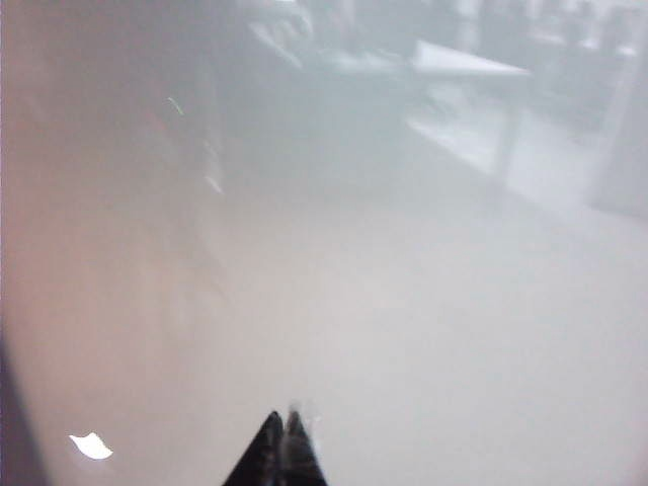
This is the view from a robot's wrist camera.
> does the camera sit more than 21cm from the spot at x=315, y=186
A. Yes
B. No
A
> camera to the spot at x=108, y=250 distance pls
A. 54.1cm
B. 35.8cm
B
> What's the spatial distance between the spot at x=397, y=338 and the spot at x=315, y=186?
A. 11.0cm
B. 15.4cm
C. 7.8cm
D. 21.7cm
B
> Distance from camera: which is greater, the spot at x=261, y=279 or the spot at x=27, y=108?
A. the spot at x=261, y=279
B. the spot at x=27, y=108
A
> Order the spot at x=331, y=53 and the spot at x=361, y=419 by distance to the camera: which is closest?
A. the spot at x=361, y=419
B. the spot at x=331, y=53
B
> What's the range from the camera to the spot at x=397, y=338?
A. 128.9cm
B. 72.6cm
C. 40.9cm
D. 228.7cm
C
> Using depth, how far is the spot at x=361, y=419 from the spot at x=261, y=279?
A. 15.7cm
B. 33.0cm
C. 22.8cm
A
